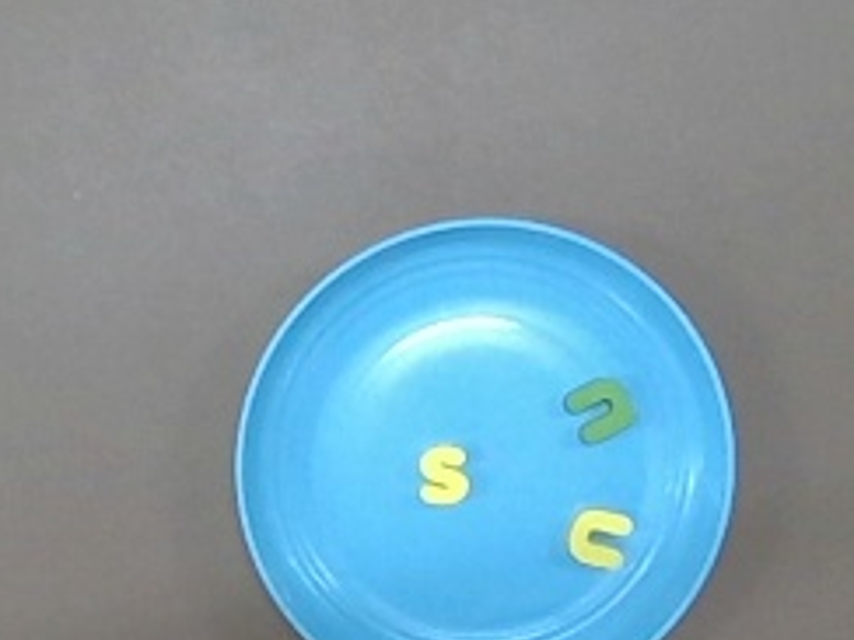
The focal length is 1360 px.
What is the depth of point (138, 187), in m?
0.551
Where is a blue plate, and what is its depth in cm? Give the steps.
Location: (484, 470)
Edges: (236, 466), (733, 466)
Size in the image = 733 - 236 = 497 px
True size ≈ 19.7 cm
Depth = focal length · true size / size in the image = 1360 · 19.7 / 497 = 53.9 cm
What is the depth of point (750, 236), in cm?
55.0
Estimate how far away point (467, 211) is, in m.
0.550
